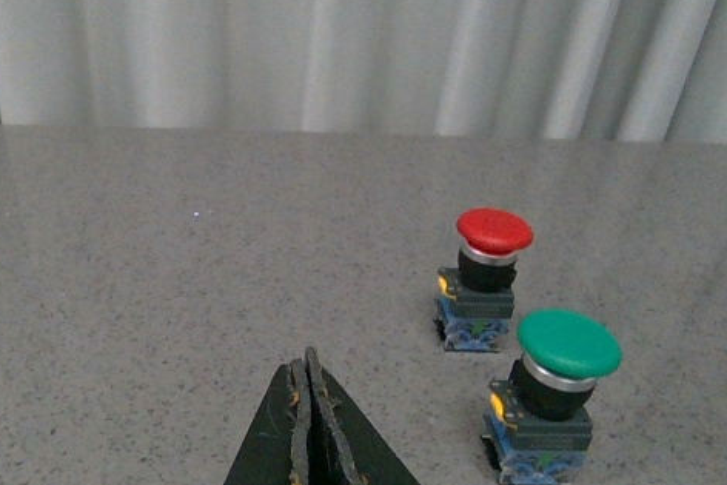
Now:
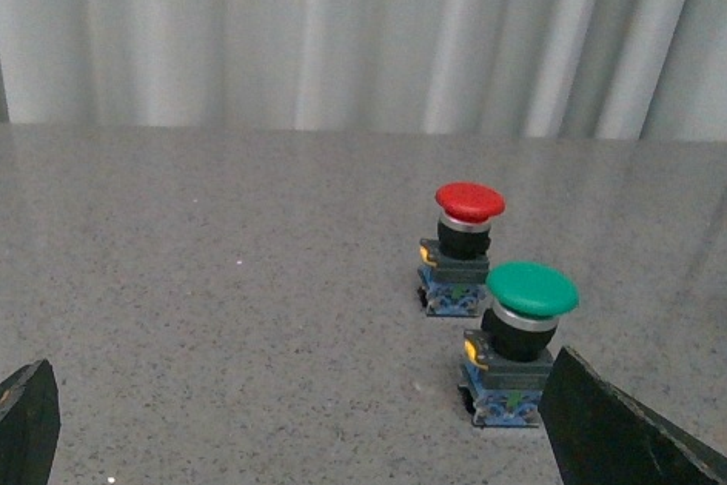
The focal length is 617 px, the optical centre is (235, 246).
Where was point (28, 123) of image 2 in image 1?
[21, 125]
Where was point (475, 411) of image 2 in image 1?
[501, 470]
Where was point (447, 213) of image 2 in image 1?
[469, 243]
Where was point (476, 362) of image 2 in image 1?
[504, 420]
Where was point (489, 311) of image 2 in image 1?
[518, 363]
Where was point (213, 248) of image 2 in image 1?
[215, 270]
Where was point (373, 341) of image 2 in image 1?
[387, 381]
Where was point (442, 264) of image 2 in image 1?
[463, 297]
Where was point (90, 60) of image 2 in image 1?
[85, 59]
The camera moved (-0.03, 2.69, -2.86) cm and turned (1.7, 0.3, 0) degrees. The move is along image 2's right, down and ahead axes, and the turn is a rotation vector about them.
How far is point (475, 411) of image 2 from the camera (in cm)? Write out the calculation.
In image 1: (501, 470)
Lens distortion: small
Corrected for the turn = (501, 470) rotated by (-1.7, -0.3, 0) degrees = (500, 490)
Parallax in y = 490 − 411 = 79 px
Pixels from centre = 490 − 246 = 244 px
Depth = (focal length × move down − pixels from centre × move ahead) / parallax = (617 × 2.69 − 244 × (-2.86)) / 79 = (1659.73 − (-697.84)) / 79 = 2357.57 / 79 = 29.8 cm
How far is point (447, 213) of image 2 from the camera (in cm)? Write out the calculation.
In image 1: (469, 243)
Lens distortion: small
Corrected for the turn = (469, 243) rotated by (-1.7, -0.3, 0) degrees = (465, 261)
Parallax in y = 261 − 213 = 48 px
Pixels from centre = 261 − 246 = 15 px
Depth = (focal length × move down − pixels from centre × move ahead) / parallax = (617 × 2.69 − 15 × (-2.86)) / 48 = (1659.73 − (-42.9)) / 48 = 1702.63 / 48 = 35.5 cm
